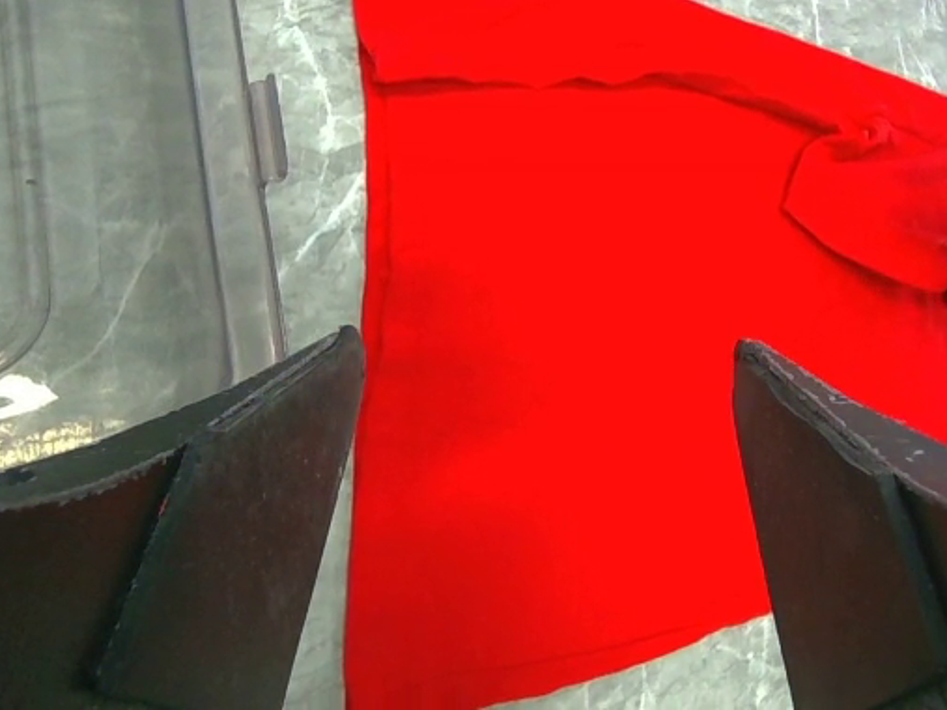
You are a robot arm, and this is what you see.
Left/right offset of the cloth at pixel (628,178) with respect to the end effector? No need to be exact. Say it as you would aloud.
=> Right by three centimetres.
Distance the end effector must still advance to come level with the cloth at pixel (628,178)? No need to be exact. Say it as you would aloud.
=> Twenty-three centimetres.
